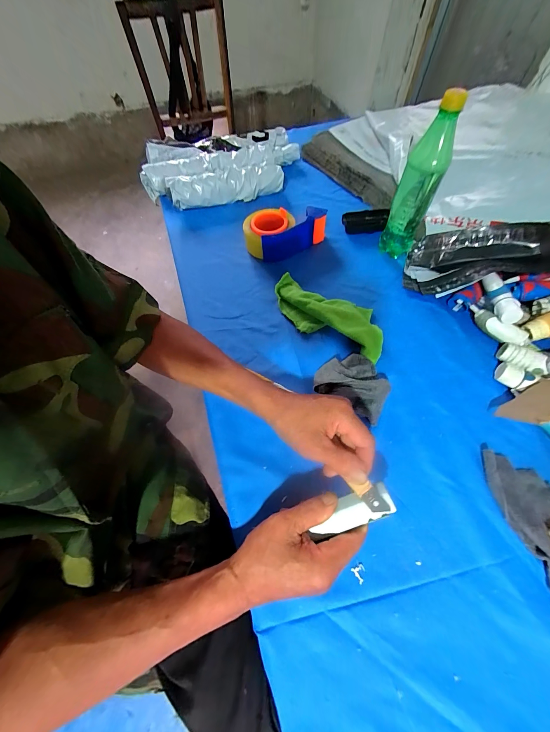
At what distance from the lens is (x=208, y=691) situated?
0.263m

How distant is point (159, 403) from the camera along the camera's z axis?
49.1cm

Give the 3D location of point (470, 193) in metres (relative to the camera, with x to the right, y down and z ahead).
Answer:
(0.402, -0.355, 0.551)

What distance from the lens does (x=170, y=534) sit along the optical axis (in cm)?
33.7

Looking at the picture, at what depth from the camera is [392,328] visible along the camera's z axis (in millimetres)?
451

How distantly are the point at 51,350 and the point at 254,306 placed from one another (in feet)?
1.040

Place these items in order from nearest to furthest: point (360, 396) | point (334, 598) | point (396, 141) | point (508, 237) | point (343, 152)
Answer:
1. point (334, 598)
2. point (360, 396)
3. point (508, 237)
4. point (396, 141)
5. point (343, 152)

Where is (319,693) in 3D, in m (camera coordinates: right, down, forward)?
(0.043, 0.312, 0.255)

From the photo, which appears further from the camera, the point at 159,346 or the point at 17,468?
the point at 159,346

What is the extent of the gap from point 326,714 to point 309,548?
0.497ft

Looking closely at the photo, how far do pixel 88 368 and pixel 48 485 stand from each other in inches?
4.02

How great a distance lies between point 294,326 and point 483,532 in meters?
0.366

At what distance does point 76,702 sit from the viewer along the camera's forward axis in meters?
0.204

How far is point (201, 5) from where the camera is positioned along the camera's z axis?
921mm

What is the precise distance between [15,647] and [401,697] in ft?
1.115

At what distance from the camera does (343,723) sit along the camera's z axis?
0.803ft

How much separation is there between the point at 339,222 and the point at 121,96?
215.7 centimetres

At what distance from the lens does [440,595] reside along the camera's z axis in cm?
28.5

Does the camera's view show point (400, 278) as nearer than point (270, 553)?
No

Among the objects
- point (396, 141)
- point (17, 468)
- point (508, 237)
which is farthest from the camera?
point (396, 141)

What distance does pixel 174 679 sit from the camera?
0.276m

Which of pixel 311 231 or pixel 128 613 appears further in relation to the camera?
pixel 311 231

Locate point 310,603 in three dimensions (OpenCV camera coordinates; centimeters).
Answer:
(3.8, 25.5, 28.7)
